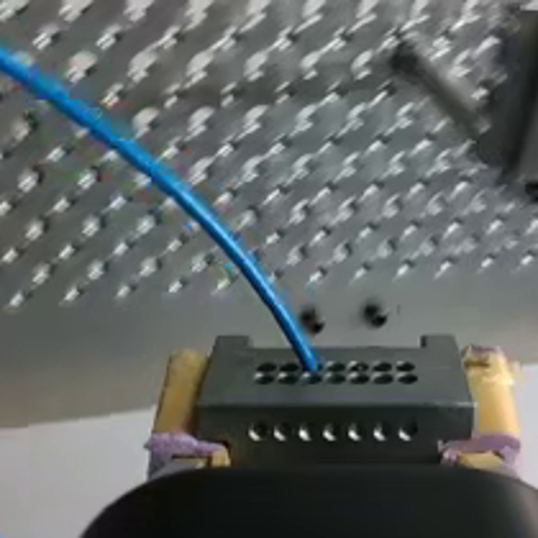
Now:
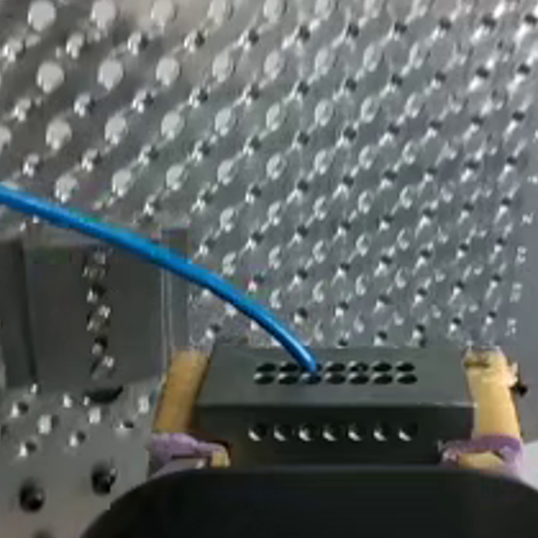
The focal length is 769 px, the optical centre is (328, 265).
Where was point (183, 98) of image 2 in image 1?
out of view
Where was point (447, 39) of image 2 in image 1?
out of view
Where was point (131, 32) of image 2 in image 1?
out of view
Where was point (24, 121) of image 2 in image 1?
out of view
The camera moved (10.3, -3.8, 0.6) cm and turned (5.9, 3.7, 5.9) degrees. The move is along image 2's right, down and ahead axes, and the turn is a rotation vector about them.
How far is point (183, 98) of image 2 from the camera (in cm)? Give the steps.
Match in image 1: out of view, so can't triangulate
Estimated depth ≈ 28.8 cm
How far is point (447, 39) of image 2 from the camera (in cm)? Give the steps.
Match in image 1: out of view, so can't triangulate
Estimated depth ≈ 31.3 cm
